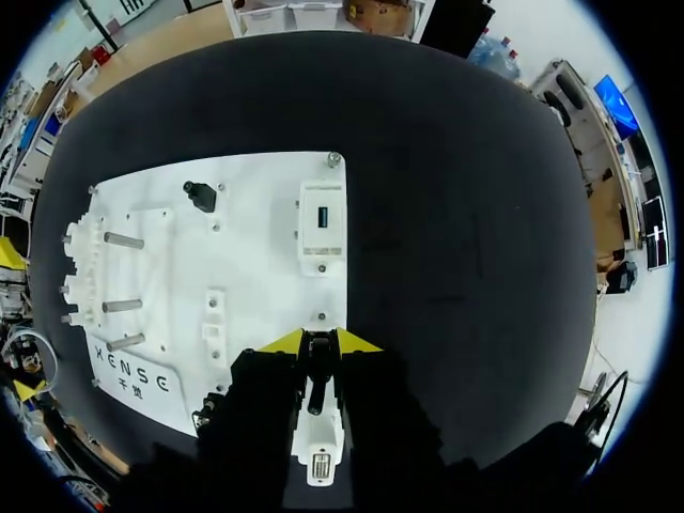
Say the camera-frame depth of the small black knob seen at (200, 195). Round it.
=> Looks like 12 cm.
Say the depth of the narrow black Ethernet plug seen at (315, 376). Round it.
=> Looks like 9 cm.
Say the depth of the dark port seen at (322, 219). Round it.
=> Looks like 13 cm.
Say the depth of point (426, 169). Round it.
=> Looks like 17 cm.
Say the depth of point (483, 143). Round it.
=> Looks like 17 cm.
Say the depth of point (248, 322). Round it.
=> Looks like 14 cm.
